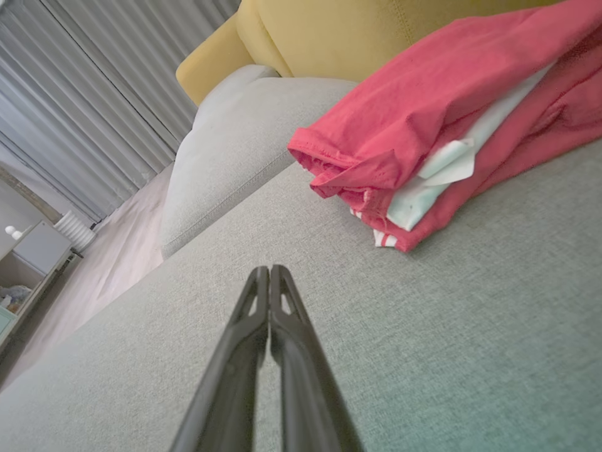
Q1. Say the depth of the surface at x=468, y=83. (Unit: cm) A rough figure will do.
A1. 19 cm.

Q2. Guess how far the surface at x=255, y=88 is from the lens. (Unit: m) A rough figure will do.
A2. 1.14 m.

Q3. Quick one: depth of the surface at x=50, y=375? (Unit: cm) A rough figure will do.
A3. 34 cm.

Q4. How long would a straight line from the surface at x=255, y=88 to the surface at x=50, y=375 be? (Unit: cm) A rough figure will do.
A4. 106 cm.

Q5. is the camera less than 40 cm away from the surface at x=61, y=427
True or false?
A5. True.

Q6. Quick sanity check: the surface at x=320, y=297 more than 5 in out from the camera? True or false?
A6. True.

